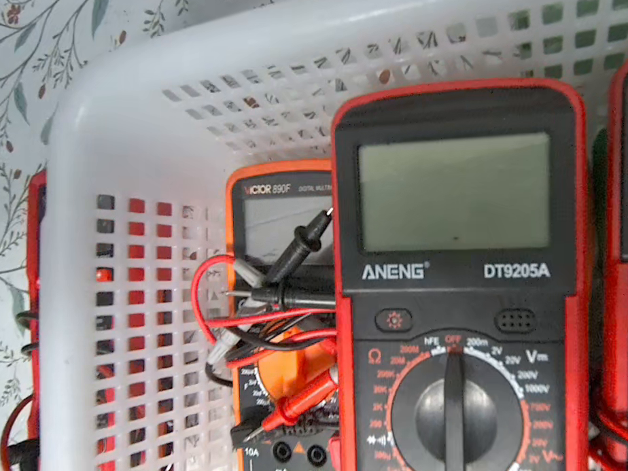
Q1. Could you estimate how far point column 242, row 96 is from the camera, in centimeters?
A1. Approx. 22 cm.

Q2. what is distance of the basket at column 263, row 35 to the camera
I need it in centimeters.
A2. Approx. 18 cm.

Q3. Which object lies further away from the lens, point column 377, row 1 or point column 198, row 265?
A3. Point column 198, row 265.

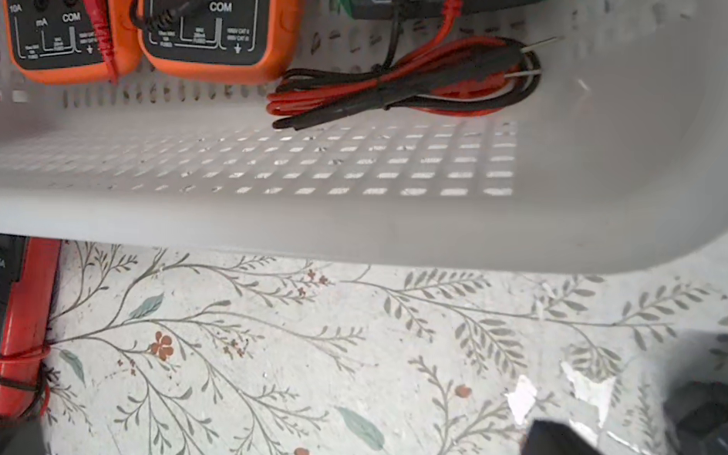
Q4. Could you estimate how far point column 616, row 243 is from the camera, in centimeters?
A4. Approx. 13 cm.

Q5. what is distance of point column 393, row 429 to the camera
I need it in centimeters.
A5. Approx. 26 cm.

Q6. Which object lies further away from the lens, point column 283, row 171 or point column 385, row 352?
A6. Point column 385, row 352.

